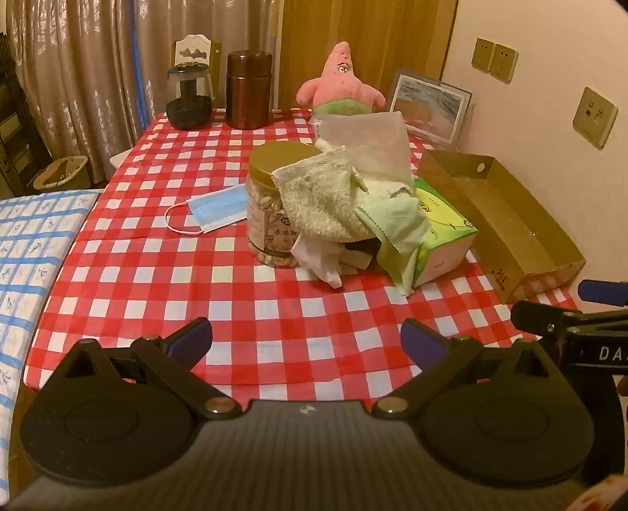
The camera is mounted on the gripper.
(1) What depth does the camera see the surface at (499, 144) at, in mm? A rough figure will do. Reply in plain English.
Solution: Close to 565 millimeters.
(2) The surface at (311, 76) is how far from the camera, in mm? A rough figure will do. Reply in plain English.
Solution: I'd estimate 721 millimeters.
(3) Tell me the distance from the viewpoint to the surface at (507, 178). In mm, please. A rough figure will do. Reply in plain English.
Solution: I'd say 540 millimeters.
